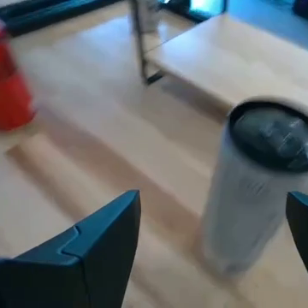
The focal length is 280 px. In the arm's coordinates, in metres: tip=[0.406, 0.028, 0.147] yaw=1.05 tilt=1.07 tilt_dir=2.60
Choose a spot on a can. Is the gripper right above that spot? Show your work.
Can: pixel (263, 192)
Going straight down, the gripper lands at: (198, 301)
Error right in the image ≈ 0.026 m
Error up in the image ≈ 0.021 m
Image right, in the arm's axes = (cos(yaw), sin(yaw)) = (cos(1.05), sin(1.05)) = (0.498, 0.867)
Image up, in the arm's axes = (-sin(yaw), cos(yaw)) = (-0.867, 0.498)
Move = error right × image right + error up × image up = 0.026 × (0.498, 0.867) + 0.021 × (-0.867, 0.498) = (-0.005, 0.033) m
New position = tip + move = (0.406, 0.028) + (-0.005, 0.033) = (0.401, 0.061) m
Distance to move = √((-0.005)² + 0.033²) = 0.033 m
Lined up (within 0.02 m)? 0.033 ≥ 0.02, so no
